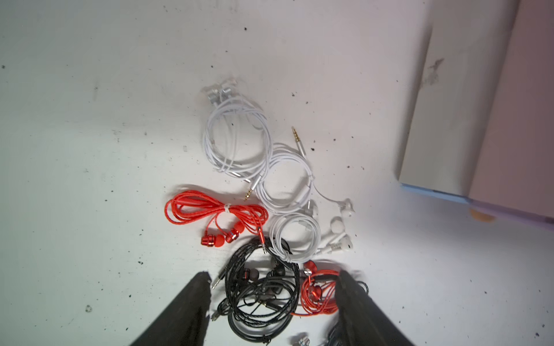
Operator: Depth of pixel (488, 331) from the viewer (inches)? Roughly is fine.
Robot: 12 in
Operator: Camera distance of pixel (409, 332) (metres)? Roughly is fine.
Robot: 0.28 m
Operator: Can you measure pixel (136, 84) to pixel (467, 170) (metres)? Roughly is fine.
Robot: 0.31 m
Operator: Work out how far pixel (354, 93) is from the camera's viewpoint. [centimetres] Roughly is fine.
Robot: 23 cm
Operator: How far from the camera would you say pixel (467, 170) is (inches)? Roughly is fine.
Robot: 7 in
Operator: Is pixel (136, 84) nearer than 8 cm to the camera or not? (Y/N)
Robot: N
